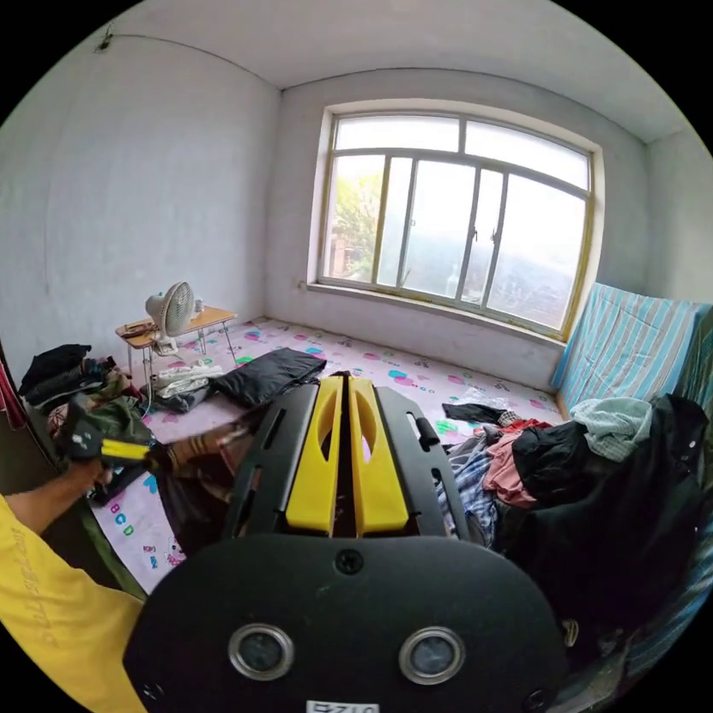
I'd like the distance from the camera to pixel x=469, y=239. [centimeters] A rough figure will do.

223 centimeters

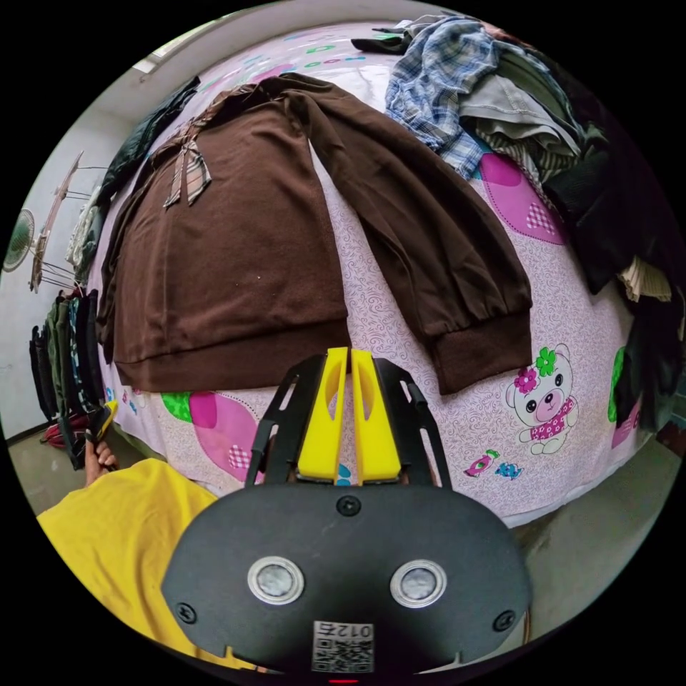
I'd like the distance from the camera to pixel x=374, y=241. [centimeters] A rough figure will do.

20 centimeters

